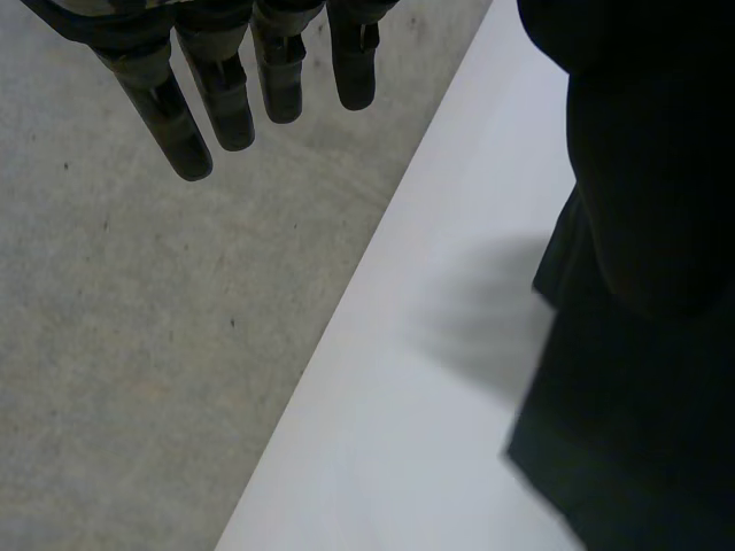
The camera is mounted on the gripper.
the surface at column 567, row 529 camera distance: 6.0 inches
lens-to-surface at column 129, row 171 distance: 18.4 inches
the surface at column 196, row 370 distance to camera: 19.8 inches
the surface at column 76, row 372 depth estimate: 18.3 inches
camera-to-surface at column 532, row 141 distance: 11.8 inches
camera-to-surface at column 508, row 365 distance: 8.6 inches
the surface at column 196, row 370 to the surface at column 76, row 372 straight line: 4.7 inches
